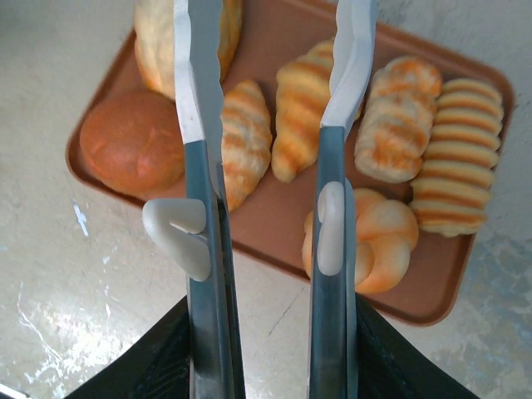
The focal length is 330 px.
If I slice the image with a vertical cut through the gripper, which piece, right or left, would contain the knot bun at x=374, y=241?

right

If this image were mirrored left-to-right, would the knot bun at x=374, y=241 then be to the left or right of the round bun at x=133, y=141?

left

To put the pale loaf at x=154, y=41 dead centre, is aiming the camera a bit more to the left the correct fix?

yes

